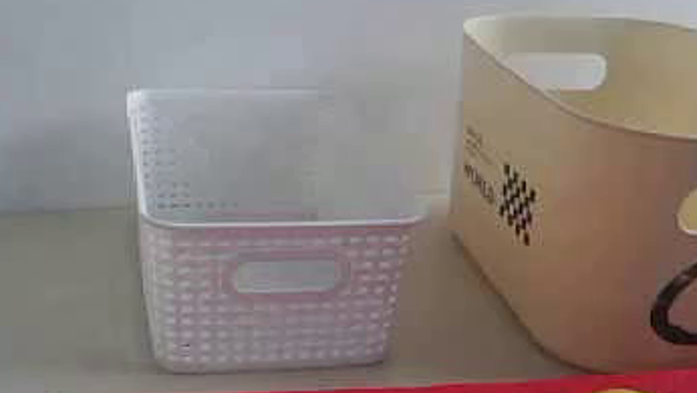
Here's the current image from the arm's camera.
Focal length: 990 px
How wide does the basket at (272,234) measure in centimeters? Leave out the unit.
13.3
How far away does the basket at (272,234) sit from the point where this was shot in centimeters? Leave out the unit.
47.6
